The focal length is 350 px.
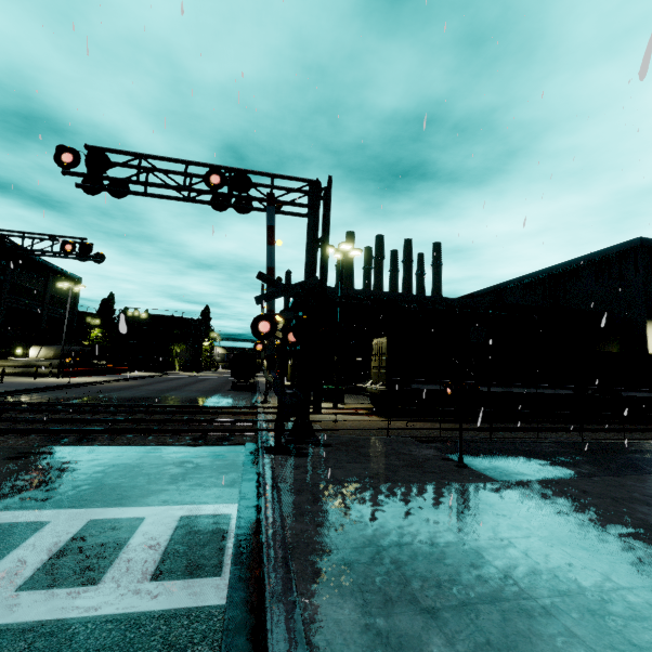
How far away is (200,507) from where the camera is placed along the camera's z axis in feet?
21.2

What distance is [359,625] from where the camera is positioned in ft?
10.8

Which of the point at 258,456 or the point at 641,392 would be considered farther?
the point at 641,392

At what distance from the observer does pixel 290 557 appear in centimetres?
441

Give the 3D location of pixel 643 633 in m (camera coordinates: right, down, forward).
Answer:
(3.04, 2.94, 3.34)

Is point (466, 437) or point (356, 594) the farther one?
point (466, 437)

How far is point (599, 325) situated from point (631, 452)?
2986cm

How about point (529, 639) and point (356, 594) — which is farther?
point (356, 594)

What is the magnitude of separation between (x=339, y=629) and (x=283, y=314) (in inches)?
296

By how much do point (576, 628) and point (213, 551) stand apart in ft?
14.1

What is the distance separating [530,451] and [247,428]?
404 inches

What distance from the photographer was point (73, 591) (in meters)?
4.02

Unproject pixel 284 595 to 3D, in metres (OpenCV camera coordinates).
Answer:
(-0.43, 2.79, 3.65)

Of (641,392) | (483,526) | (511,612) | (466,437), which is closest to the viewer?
(511,612)

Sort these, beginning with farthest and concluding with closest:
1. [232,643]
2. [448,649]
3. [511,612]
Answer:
[511,612] > [232,643] > [448,649]

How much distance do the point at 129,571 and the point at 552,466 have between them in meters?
11.3

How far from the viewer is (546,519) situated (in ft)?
19.3

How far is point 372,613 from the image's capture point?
347 centimetres

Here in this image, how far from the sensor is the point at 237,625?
138 inches

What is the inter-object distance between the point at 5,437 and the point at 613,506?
15756 mm

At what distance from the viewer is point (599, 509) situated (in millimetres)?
6404

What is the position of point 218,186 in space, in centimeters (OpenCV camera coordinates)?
(-339, -439, 1087)

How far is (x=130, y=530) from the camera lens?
5.50m
